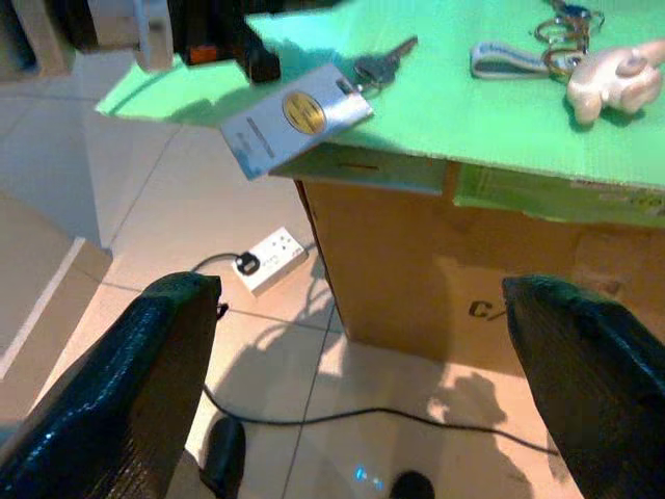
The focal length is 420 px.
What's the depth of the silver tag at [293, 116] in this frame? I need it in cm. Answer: The depth is 24.8 centimeters.
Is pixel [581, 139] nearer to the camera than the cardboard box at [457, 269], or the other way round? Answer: Pixel [581, 139] is closest.
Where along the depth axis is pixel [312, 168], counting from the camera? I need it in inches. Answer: Somewhere near 10.9 inches.
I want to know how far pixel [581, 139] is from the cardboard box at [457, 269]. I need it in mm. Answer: They're about 237 millimeters apart.
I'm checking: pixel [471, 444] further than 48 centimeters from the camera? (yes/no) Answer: yes
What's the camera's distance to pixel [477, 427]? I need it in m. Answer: I'd estimate 0.655 meters.
